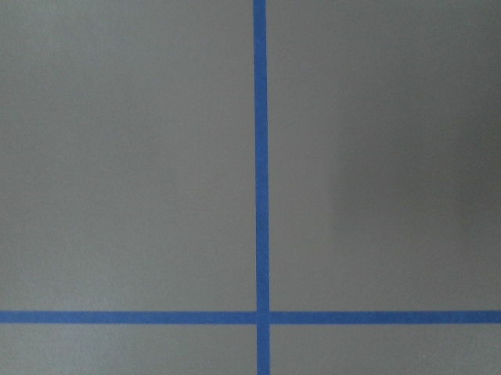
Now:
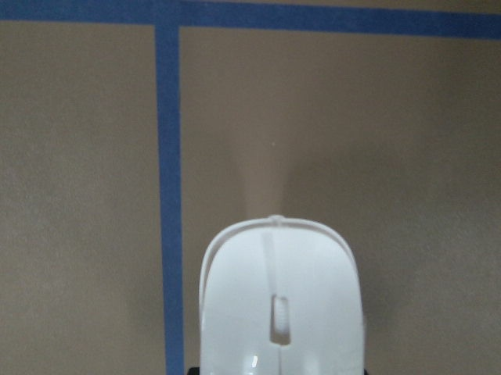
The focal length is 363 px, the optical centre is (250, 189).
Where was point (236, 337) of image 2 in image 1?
out of view
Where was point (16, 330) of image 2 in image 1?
out of view
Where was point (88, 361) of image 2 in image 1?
out of view
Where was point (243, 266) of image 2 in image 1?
out of view
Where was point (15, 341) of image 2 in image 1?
out of view
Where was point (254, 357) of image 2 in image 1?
out of view
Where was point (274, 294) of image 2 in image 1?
out of view
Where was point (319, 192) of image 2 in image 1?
out of view
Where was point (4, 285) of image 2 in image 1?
out of view
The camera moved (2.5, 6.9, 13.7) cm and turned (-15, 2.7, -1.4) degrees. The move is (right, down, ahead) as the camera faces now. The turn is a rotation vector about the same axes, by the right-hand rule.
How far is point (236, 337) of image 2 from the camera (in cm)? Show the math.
Match in image 1: out of view, so can't triangulate
Depth by eye ≈ 14.3 cm
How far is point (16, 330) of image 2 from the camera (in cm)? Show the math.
Match in image 1: out of view, so can't triangulate
Depth by eye ≈ 19.1 cm
